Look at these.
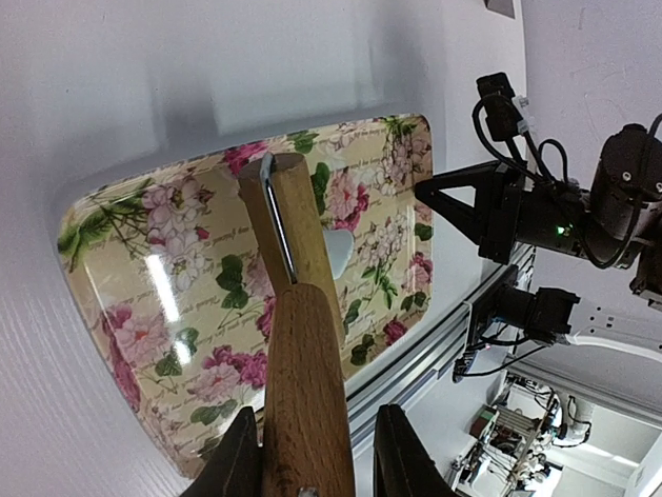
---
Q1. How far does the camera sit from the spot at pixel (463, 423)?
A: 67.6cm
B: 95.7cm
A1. A

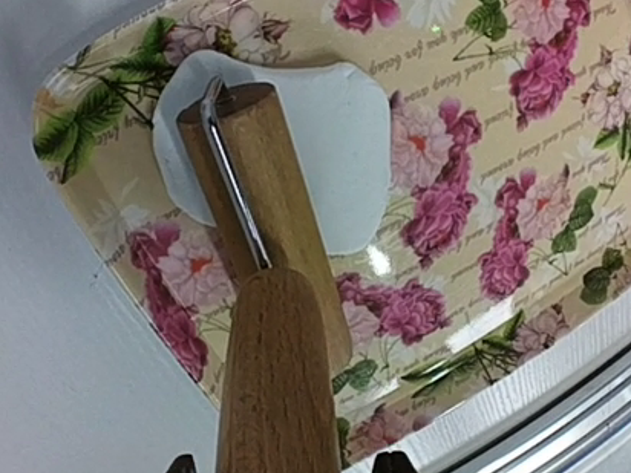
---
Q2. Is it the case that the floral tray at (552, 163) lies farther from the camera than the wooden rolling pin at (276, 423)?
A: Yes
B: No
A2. A

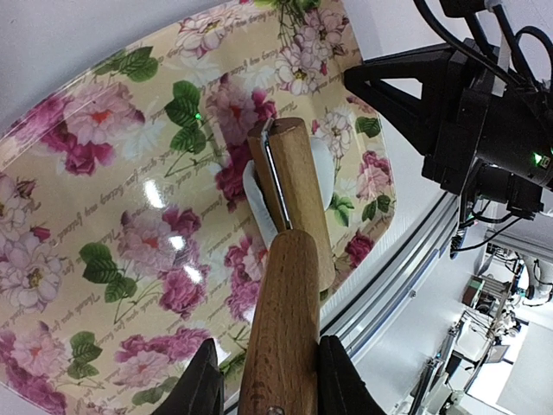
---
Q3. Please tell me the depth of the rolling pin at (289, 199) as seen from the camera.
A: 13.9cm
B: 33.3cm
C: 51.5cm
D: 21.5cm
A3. A

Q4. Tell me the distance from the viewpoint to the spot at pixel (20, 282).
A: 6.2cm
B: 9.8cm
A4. B

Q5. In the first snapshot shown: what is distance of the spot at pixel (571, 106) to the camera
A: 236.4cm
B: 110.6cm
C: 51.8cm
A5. C

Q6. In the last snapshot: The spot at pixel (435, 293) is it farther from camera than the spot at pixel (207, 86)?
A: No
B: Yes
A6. B

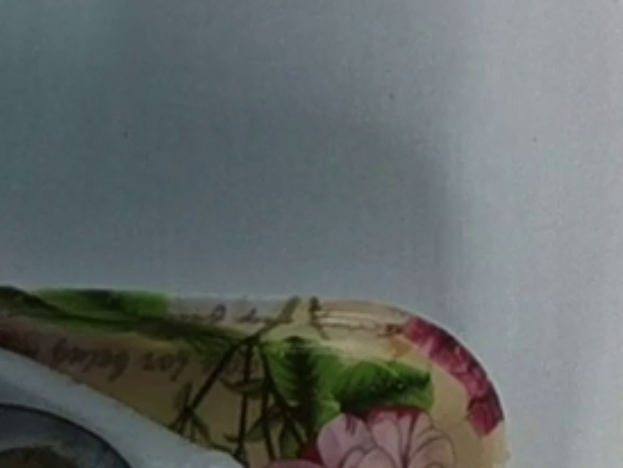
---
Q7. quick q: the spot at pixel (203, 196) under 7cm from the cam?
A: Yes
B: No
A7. B

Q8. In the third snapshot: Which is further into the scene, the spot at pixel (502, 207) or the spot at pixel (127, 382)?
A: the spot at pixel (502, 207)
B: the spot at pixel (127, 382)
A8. A

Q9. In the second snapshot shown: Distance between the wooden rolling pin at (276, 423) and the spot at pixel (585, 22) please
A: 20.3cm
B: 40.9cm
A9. A

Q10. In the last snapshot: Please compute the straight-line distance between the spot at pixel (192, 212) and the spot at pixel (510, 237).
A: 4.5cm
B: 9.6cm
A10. A

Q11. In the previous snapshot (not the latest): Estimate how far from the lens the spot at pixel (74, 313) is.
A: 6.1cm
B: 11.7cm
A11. B

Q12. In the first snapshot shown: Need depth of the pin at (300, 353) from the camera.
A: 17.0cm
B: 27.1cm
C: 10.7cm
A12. C

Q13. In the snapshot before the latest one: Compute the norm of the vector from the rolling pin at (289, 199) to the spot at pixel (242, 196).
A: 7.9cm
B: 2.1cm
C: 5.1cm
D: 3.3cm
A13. D

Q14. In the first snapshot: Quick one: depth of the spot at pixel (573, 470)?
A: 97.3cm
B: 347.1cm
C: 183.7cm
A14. B

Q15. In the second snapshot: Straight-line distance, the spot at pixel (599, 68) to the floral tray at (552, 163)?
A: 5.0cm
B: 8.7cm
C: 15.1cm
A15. A

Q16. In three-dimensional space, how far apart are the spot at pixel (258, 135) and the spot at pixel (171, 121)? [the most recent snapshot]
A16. 1.2cm

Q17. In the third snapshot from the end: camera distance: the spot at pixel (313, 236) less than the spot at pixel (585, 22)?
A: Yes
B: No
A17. A

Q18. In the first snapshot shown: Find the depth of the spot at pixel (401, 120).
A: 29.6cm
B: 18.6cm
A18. A

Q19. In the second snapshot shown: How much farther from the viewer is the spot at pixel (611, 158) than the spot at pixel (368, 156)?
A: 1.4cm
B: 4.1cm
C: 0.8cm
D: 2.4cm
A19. B

